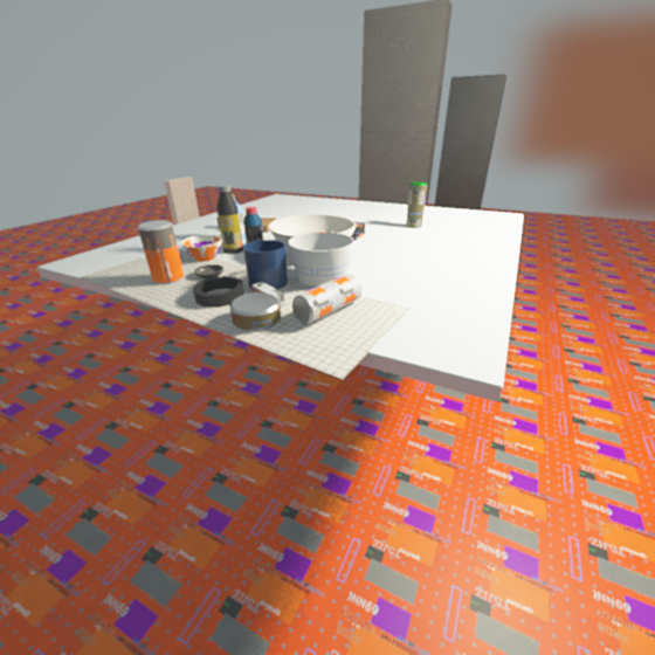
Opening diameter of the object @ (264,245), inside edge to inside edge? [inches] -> 3.1 inches
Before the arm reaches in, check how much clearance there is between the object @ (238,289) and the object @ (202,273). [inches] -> 1.8 inches
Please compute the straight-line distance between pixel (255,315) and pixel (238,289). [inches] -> 5.2 inches
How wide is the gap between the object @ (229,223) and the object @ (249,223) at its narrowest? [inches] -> 0.5 inches
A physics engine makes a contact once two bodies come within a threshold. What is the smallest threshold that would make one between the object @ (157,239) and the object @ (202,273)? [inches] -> 0.9 inches
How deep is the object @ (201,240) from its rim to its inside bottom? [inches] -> 1.6 inches
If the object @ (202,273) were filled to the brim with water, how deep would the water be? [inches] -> 0.4 inches
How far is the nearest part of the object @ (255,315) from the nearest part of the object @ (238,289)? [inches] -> 1.7 inches
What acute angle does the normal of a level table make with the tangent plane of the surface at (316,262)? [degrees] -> 8 degrees
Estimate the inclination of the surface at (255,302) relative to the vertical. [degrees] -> 90 degrees
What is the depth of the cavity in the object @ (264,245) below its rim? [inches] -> 3.1 inches
